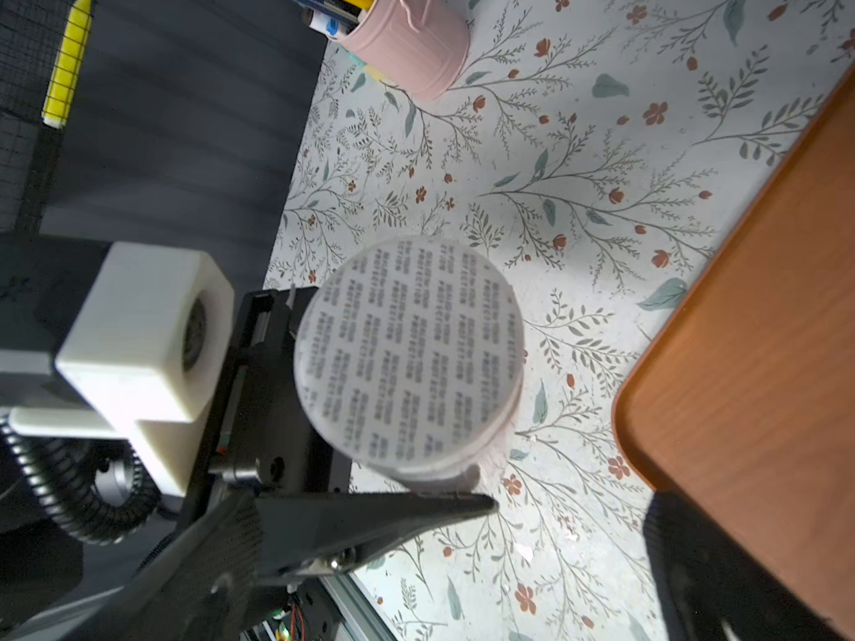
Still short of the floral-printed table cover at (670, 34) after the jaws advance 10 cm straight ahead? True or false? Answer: True.
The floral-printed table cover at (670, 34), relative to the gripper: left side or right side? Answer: Right.
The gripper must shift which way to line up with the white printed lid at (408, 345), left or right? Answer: Left.
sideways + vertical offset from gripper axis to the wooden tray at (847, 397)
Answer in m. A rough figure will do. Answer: 0.20 m right, 0.06 m down.
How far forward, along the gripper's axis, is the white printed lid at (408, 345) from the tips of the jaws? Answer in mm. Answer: 19 mm.
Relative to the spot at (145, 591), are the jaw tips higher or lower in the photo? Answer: Higher.
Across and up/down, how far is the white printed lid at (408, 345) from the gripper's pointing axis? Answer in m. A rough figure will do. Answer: 0.01 m left, 0.03 m up.
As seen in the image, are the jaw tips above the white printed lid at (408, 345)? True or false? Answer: False.
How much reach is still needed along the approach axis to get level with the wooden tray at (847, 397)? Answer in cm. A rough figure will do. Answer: 11 cm.
